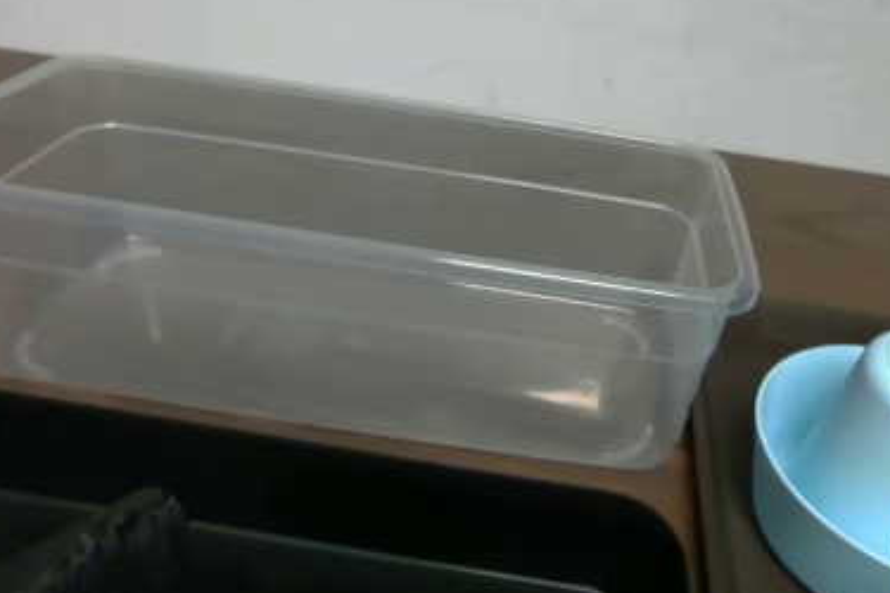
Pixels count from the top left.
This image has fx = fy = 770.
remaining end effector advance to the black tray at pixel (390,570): 12 cm.
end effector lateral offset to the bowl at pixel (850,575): Right by 10 cm.
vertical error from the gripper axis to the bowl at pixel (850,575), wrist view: Down by 14 cm.
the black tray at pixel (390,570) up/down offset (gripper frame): Down by 14 cm.
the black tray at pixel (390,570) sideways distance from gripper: Left by 5 cm.
